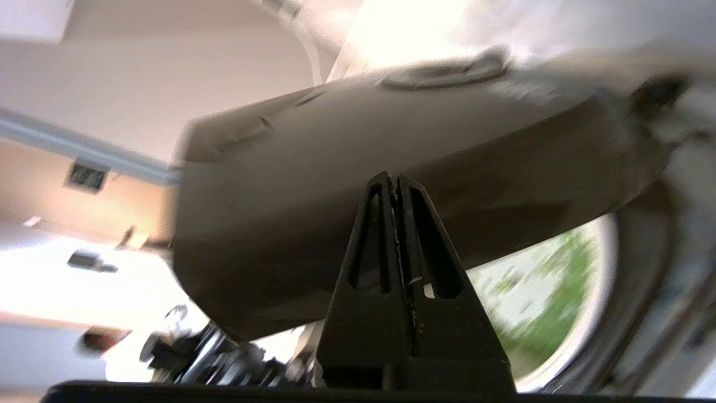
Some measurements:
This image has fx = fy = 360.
(1) Please report the distance between the lens and the point at column 415, row 25. Answer in cm. Leave out the unit.
Solution: 68.6
(2) distance from camera to the point at column 429, row 23? Answer in cm. Leave out the unit.
Solution: 63.6
(3) Please report the distance between the lens and the point at column 409, row 22. Answer in cm. Leave out the unit.
Solution: 69.0
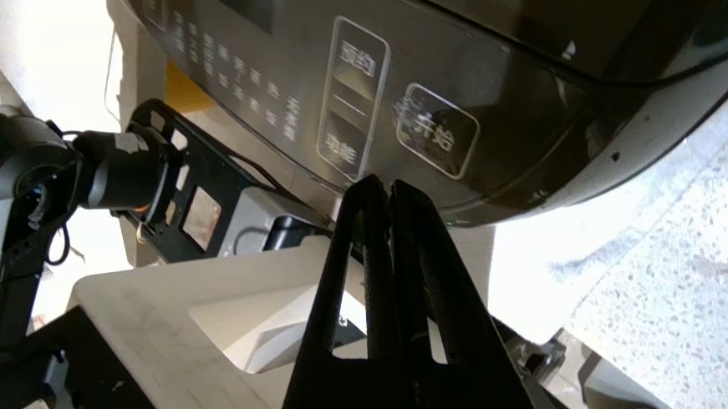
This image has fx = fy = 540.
(4) Please report the distance between the lens and the point at column 517, row 288. Answer in cm. Leave out the unit.
Solution: 38.4
(5) distance from camera to the point at column 114, row 368? Answer in cm. Leave out the unit.
Solution: 24.9
(6) Please report the distance between the lens and the point at column 336, row 113. Answer in cm. Leave out the unit.
Solution: 16.6
